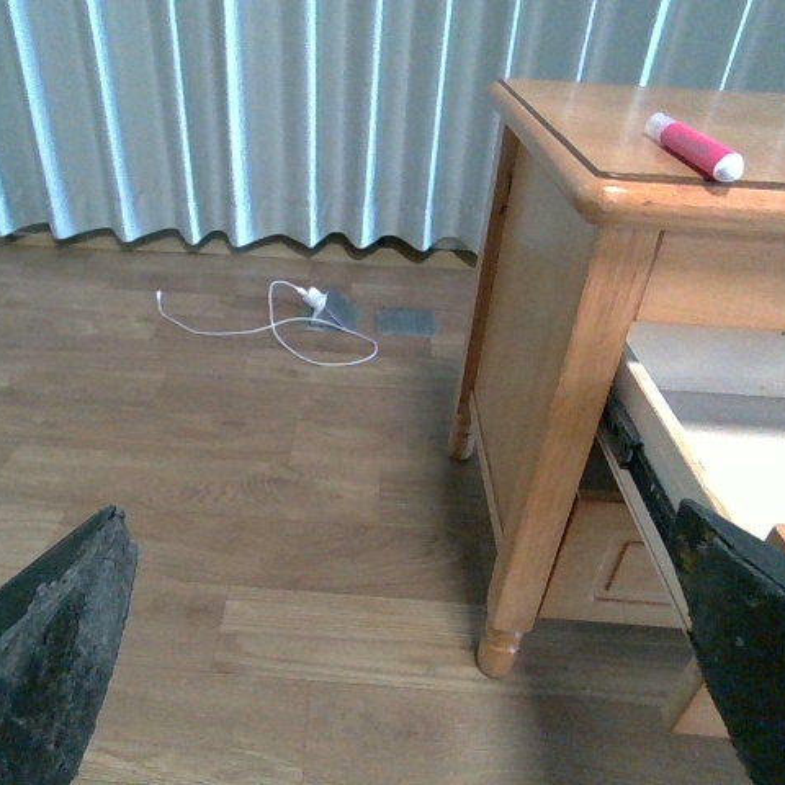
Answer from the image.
Where does the marker lie vertically with respect to the gripper's line of approach, according to the wrist camera in cm?
up by 0.5
By how much, and which way, is the marker off to the side of the gripper in cm?
right by 20.3
Along the direction of approach, how far does the marker lie ahead of the tips in cm?
30.2
